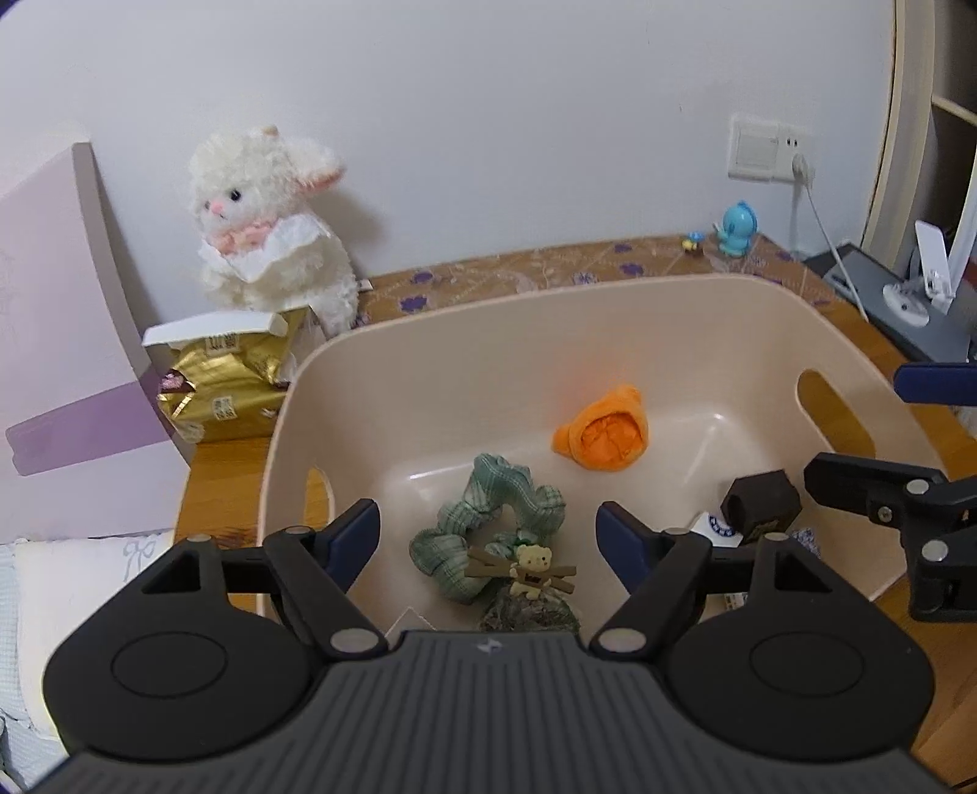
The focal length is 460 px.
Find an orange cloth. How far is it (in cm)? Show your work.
Position in the image: (605, 437)
Endpoints: (573, 459), (644, 412)
Span in pixels = sqrt((644 - 573)**2 + (459 - 412)**2) = 85 px
Real span ~ 5.4 cm
Distance from the camera = focal length * real span / span in pixels = 460 * 5.4 / 85 = 29.2 cm
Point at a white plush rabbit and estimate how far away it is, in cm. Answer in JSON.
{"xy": [269, 254], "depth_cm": 33.6}
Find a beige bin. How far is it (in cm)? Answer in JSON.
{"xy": [391, 409], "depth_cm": 26.1}
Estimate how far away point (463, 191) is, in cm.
47.3
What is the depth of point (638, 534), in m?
0.112
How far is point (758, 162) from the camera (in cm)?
49.5
